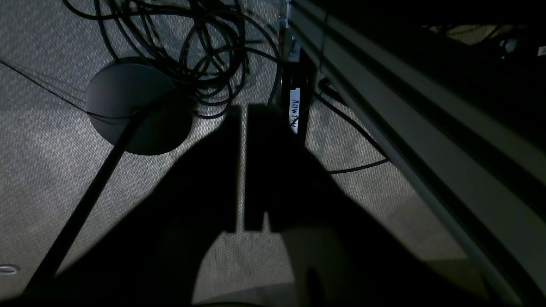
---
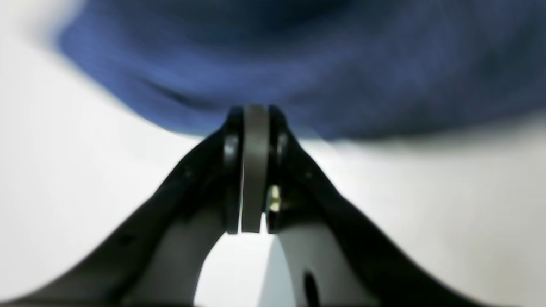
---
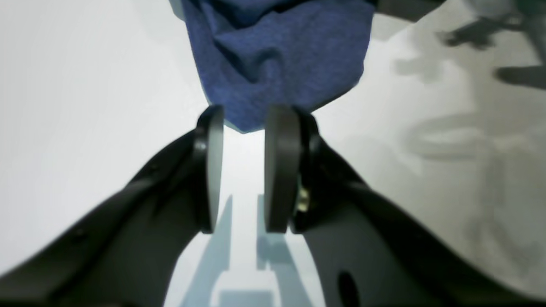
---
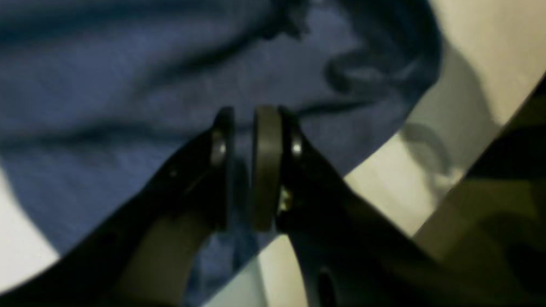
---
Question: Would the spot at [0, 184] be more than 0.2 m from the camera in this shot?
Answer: Nope.

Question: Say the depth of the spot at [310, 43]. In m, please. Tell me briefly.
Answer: 0.187 m, roughly.

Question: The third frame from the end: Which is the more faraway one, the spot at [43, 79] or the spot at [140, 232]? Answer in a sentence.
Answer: It's the spot at [43, 79].

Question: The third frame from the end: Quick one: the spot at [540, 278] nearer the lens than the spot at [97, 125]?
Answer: Yep.

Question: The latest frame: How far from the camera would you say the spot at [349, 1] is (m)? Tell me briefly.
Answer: 0.188 m or so.

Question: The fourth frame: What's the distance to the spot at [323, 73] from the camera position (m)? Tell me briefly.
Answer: Around 0.188 m.

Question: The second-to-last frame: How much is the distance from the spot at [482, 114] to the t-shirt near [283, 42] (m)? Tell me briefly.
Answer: Roughly 0.149 m in a straight line.

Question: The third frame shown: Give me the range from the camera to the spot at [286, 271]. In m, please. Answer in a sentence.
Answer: I'd estimate 0.200 m.

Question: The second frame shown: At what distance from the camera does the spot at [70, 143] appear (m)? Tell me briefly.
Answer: Somewhere near 0.269 m.

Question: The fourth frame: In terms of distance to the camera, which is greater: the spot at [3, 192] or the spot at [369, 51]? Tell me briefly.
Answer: The spot at [369, 51], by depth.

